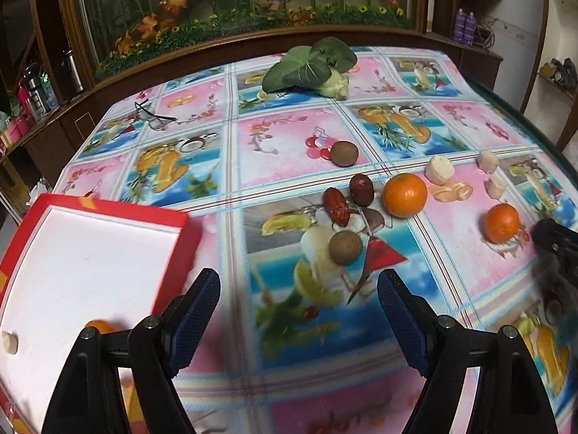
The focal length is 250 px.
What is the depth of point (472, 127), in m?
0.266
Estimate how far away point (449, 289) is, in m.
0.134
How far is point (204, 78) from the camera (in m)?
0.368
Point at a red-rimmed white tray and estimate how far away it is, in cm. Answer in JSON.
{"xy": [141, 242], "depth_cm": 16.6}
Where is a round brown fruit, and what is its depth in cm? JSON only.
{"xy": [344, 246], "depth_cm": 14.4}
